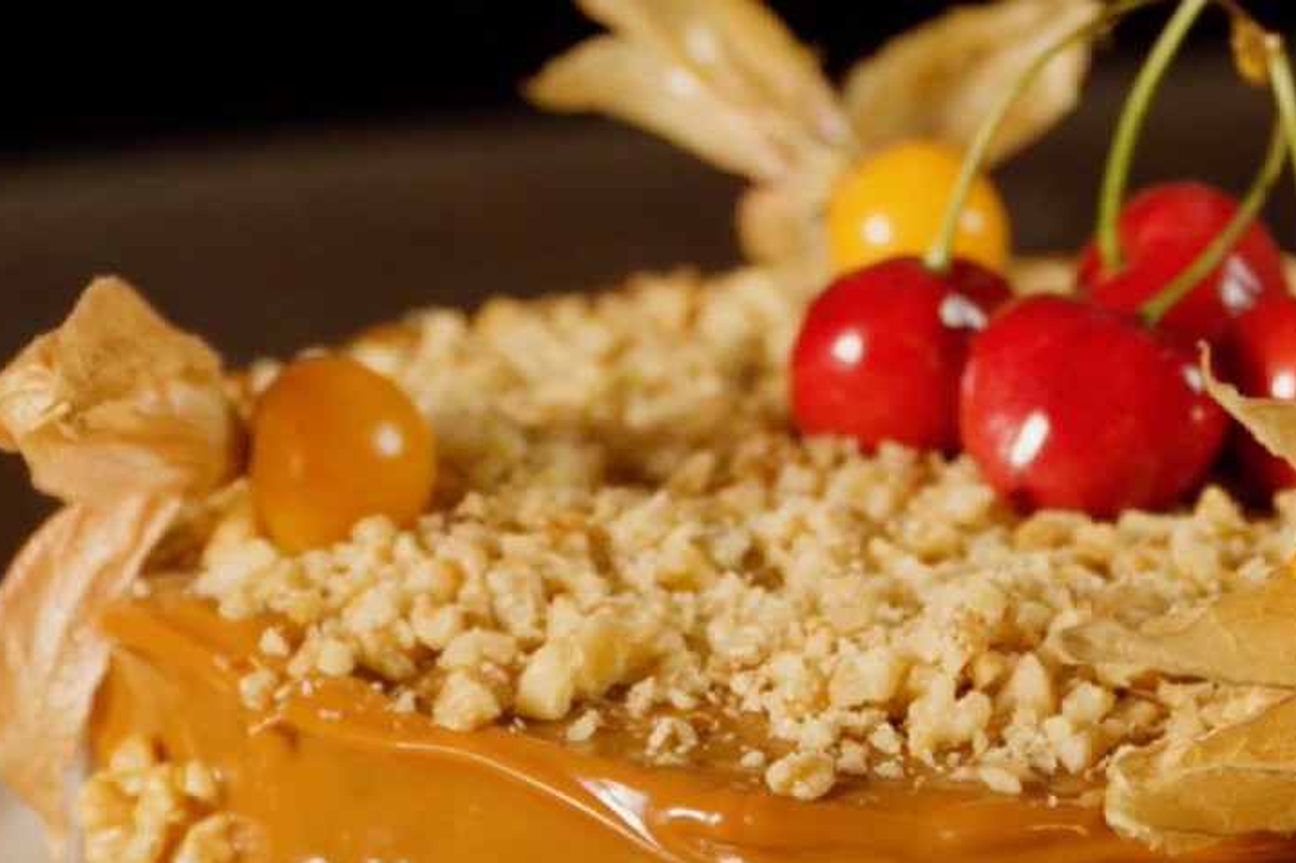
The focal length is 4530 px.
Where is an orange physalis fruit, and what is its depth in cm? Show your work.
Pixel: (337, 453)
Opposite edges: (254, 509), (413, 402)
Size in pixels = sqrt((413 - 254)^2 + (509 - 402)^2) = 192 px
Real size: about 1.9 cm
Depth = focal length * real size / size in pixels = 4530 * 1.9 / 192 = 44.8 cm
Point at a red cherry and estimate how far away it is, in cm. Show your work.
Pixel: (1085, 407)
Opposite edges: (965, 375), (1217, 447)
Size in pixels = sqrt((1217 - 965)^2 + (447 - 375)^2) = 262 px
Real size: about 2.6 cm
Depth = focal length * real size / size in pixels = 4530 * 2.6 / 262 = 45.0 cm
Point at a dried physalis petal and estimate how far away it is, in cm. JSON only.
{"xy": [1267, 635], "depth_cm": 38.7}
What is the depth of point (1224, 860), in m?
0.39
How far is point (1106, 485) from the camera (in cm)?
45.2
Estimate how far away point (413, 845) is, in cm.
41.4
